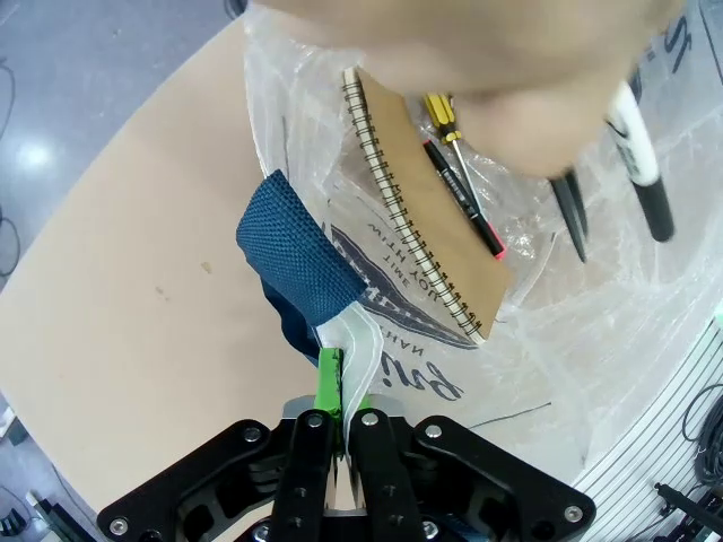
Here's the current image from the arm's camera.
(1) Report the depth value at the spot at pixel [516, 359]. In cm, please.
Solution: About 38.1 cm.
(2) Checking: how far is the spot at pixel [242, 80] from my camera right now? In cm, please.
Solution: About 37.8 cm.
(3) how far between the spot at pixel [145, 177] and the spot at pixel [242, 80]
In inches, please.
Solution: About 5.7 in.
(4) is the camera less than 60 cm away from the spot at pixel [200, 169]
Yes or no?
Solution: Yes.
